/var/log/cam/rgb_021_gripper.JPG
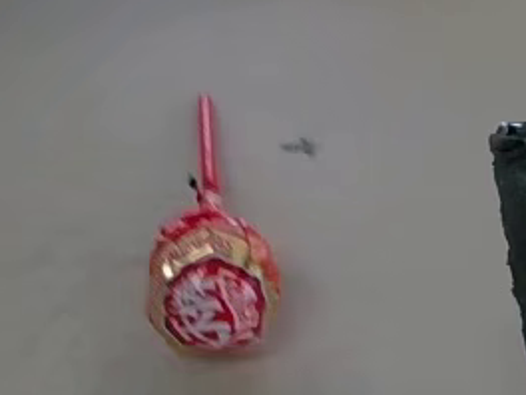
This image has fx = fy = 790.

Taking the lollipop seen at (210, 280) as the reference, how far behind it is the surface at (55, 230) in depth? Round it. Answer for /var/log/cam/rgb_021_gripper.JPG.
The surface at (55, 230) is 0.03 metres farther back.
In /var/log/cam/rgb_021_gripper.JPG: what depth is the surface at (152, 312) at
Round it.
Approximately 0.16 metres.
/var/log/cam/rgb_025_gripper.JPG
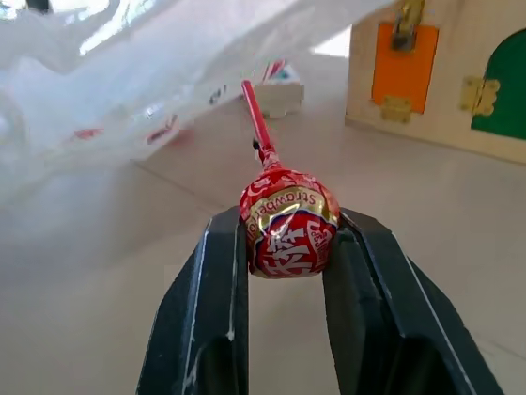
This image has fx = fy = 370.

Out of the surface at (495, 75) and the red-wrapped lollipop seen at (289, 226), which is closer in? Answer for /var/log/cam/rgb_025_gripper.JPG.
It's the red-wrapped lollipop seen at (289, 226).
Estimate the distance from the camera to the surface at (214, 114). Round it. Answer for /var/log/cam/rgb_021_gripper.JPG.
I'd say 0.21 metres.
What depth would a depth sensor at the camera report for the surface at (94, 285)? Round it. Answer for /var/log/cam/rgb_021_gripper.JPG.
It's 0.17 metres away.
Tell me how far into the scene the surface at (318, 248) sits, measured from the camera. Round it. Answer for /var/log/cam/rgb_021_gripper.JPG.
Its depth is about 0.17 metres.
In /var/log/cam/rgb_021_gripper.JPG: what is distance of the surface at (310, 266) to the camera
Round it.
I'd say 0.17 metres.
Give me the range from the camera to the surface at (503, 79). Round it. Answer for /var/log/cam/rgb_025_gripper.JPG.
0.27 metres or so.
